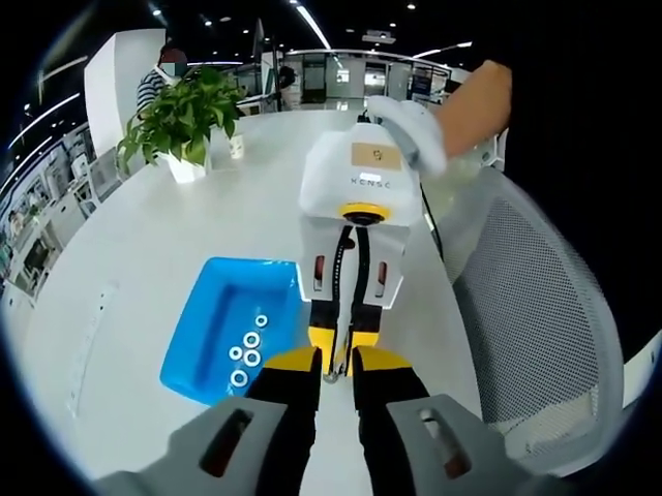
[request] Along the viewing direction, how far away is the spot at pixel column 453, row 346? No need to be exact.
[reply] 22 centimeters
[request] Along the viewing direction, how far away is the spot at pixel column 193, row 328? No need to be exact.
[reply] 20 centimeters
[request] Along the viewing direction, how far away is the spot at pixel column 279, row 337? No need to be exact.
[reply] 23 centimeters
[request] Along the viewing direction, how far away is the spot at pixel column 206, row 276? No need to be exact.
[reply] 23 centimeters
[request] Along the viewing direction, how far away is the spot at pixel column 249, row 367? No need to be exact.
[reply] 20 centimeters
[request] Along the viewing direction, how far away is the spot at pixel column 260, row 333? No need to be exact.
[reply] 23 centimeters
